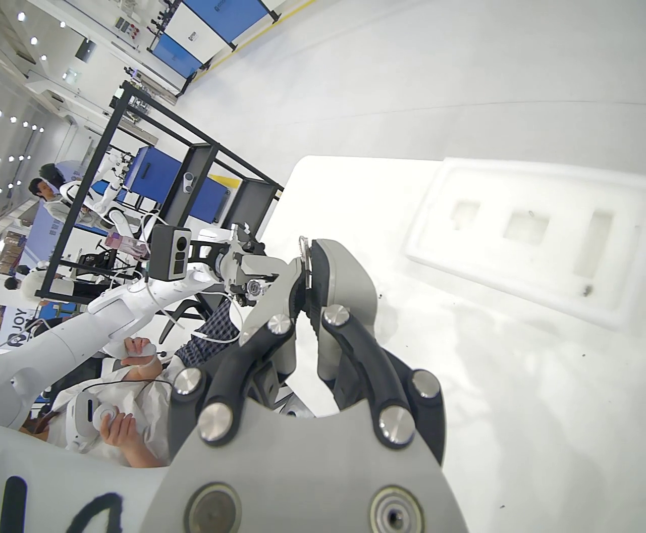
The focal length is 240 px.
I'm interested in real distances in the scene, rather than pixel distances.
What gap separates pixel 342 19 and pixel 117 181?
2817 mm

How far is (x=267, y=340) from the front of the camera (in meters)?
0.079

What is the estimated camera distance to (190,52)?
14.889 ft

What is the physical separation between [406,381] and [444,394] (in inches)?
15.96

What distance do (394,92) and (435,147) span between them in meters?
0.573

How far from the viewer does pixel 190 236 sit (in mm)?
309

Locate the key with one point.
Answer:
(304, 254)

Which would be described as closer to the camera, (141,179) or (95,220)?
(141,179)

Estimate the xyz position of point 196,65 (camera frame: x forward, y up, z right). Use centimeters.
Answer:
(484.9, 397.9, -245.9)

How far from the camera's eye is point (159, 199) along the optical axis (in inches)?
77.30

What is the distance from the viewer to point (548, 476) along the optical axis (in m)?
0.269

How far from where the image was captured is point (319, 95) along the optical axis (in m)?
2.045

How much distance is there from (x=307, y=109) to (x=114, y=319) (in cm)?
218.7

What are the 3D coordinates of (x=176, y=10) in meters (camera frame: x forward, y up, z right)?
(3.744, 4.153, -2.317)

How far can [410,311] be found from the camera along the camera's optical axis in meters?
0.452

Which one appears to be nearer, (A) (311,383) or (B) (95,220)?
(A) (311,383)

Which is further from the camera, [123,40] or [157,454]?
[123,40]

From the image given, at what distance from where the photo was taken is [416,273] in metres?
0.465
